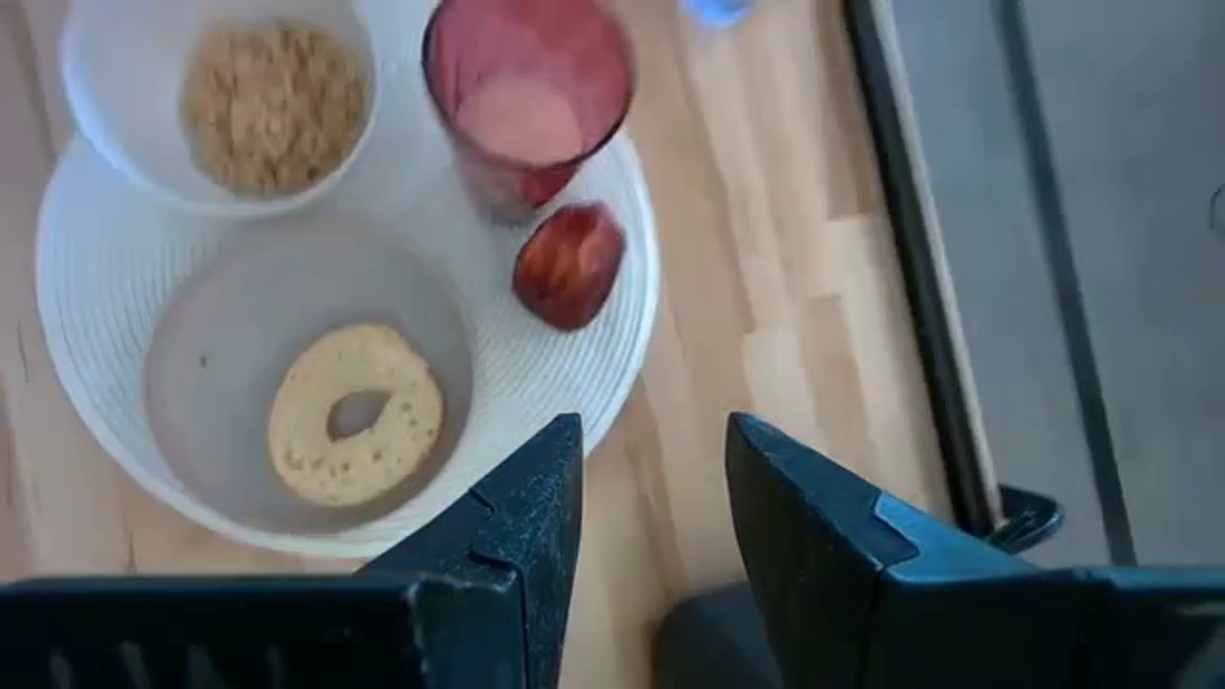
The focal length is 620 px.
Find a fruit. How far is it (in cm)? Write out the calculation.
Position in the image: (567, 265)
Edges: (536, 313), (609, 212)
Apparent size = sqrt((609 - 536)**2 + (313 - 212)**2) = 125 px
Actual size ~ 7.4 cm
Depth = focal length * actual size / apparent size = 620 * 7.4 / 125 = 36.7 cm
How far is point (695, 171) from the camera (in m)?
0.444
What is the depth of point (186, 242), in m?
0.373
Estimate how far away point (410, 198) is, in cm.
40.2
